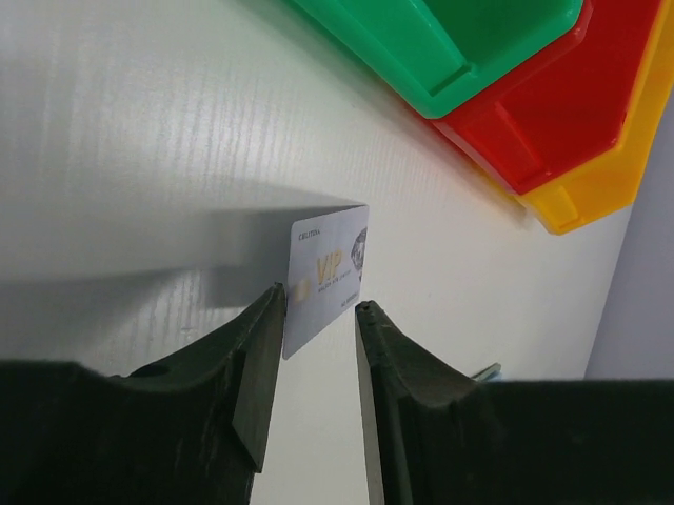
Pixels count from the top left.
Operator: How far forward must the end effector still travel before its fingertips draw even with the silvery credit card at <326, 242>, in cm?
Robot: 4.3
